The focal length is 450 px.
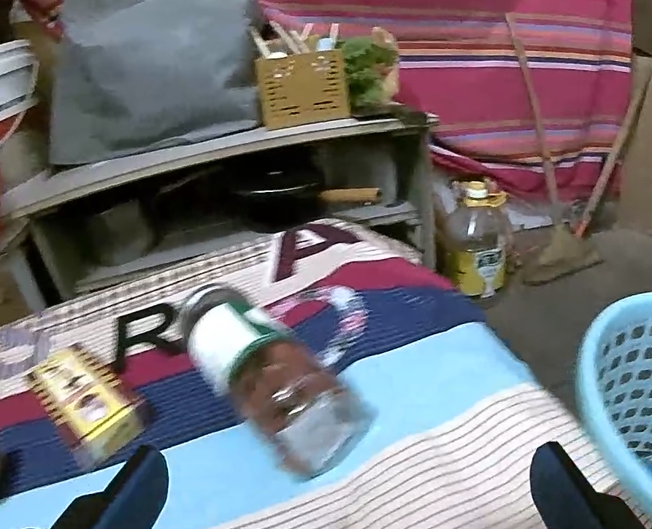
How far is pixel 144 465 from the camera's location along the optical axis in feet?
0.298

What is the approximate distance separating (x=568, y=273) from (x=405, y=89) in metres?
0.735

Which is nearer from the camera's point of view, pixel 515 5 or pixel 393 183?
pixel 393 183

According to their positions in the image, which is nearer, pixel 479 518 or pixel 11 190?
pixel 479 518

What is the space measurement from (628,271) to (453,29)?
3.036ft

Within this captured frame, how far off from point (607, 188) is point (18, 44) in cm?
180.4

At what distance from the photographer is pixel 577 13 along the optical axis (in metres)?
1.120

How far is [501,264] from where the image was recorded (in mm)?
1113

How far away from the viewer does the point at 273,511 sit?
20.5 centimetres

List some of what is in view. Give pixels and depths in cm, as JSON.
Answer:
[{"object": "white-and-green label", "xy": [227, 345], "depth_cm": 25.2}, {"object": "pale blue perforated plastic basket", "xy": [624, 357], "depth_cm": 30.9}, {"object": "striped cloth-covered desk", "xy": [420, 444], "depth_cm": 22.1}]

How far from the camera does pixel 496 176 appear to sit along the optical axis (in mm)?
1305

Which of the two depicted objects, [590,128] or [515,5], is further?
[590,128]

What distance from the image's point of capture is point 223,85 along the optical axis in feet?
2.444

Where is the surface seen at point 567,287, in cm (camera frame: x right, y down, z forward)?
(70.9, 4.9, 119.7)

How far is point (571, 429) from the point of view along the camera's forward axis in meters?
0.212

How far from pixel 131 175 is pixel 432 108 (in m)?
0.846

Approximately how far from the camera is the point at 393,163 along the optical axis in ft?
2.761

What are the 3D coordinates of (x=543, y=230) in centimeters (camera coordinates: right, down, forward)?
(71.0, -13.0, 136.6)
